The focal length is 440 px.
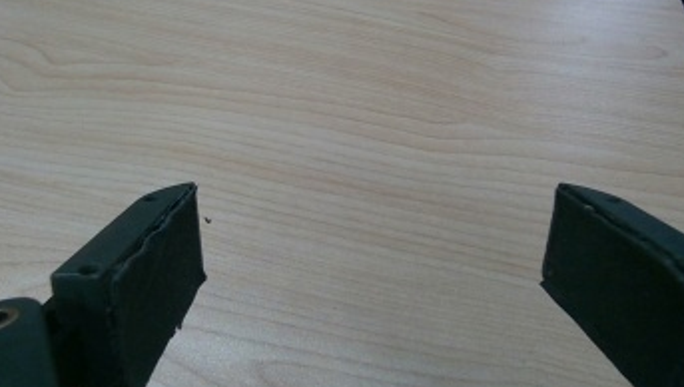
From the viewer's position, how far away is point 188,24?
25.5 centimetres

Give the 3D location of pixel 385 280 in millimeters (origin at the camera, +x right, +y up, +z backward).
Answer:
(15, -31, -155)

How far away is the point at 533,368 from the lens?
138mm

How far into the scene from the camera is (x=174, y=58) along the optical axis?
0.234 meters

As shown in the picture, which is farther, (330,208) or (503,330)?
(330,208)

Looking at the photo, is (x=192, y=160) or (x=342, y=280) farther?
(x=192, y=160)

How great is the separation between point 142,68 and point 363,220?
0.151 metres

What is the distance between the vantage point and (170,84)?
0.722 ft

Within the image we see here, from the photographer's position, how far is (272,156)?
0.625 feet

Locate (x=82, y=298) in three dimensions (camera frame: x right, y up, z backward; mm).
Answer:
(-38, -15, -63)

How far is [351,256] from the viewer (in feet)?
0.527

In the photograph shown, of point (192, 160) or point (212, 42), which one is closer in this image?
point (192, 160)

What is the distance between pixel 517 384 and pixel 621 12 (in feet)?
0.815

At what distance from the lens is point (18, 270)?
15.5cm

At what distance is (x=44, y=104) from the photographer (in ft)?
0.690

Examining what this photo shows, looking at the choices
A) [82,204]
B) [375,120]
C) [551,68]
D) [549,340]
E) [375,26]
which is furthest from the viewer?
[375,26]

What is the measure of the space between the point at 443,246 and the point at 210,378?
9.2 centimetres

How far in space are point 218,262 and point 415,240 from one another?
0.242 ft

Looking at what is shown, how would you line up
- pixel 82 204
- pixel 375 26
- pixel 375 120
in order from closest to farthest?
pixel 82 204
pixel 375 120
pixel 375 26

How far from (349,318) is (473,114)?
118 mm

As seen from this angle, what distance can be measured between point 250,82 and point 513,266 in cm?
15.2

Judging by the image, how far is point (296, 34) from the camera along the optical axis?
249 mm

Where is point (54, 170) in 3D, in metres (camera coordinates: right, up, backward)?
(-0.124, 0.010, -0.184)
